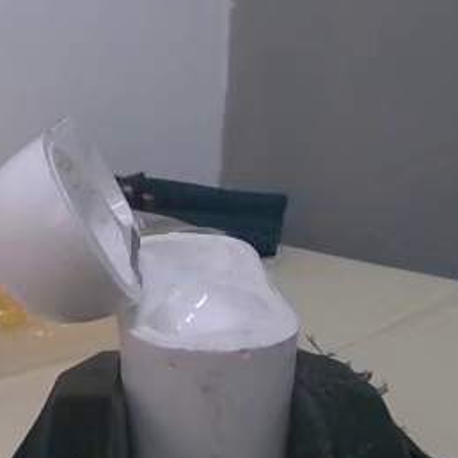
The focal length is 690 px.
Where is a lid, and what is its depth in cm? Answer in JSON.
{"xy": [47, 229], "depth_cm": 7.2}
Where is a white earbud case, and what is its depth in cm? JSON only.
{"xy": [203, 402], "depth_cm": 7.4}
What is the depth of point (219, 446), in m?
0.075
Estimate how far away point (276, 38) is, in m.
0.846
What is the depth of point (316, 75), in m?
0.825
